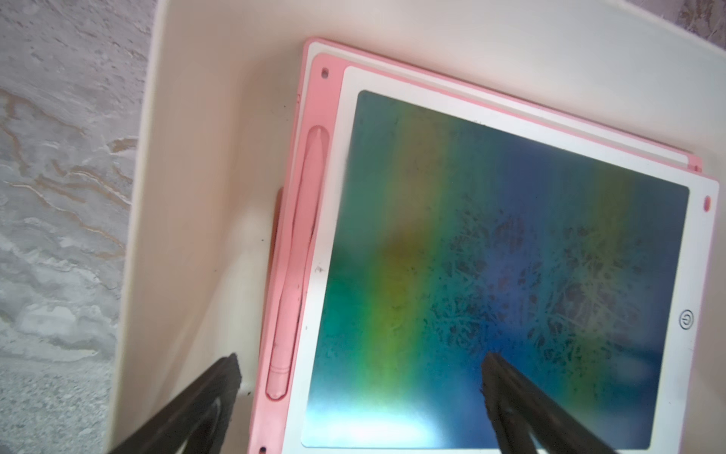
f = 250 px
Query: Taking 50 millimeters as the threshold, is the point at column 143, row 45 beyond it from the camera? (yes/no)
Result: yes
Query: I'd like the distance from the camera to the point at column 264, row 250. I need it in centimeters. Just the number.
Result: 14.4
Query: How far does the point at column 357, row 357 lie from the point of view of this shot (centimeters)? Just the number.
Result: 12.9
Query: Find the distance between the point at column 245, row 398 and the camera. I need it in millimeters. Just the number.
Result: 144
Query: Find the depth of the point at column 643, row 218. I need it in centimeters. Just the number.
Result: 16.7
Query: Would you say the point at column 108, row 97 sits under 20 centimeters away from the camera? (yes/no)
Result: yes
